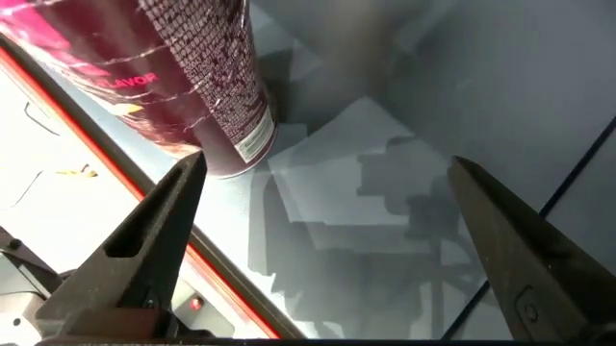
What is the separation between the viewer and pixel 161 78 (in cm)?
8.1

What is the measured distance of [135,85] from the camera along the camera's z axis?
0.264 ft
